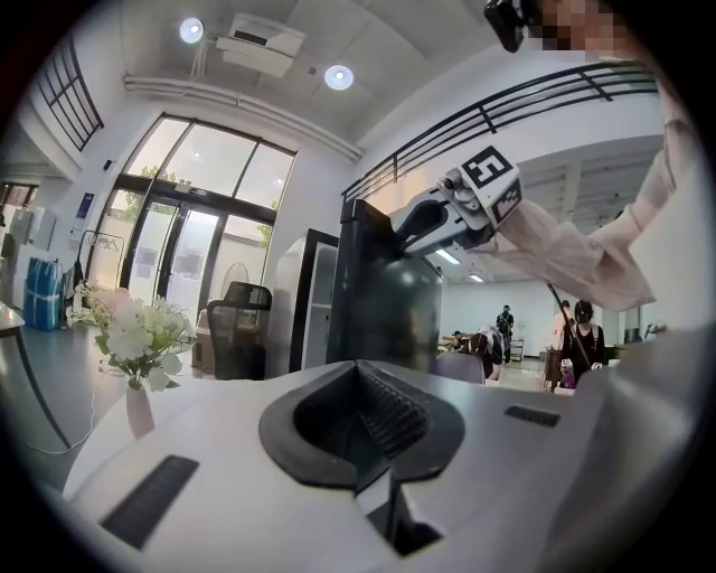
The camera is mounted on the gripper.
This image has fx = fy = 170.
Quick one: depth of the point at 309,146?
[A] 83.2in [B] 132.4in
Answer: [B] 132.4in
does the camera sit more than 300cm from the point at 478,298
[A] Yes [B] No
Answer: [A] Yes
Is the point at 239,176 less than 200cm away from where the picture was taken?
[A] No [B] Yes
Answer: [A] No
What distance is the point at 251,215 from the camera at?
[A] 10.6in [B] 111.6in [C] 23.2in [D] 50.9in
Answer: [B] 111.6in
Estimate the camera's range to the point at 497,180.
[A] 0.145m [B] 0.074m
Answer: [A] 0.145m
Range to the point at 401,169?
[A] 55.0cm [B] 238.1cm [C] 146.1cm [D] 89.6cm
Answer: [B] 238.1cm
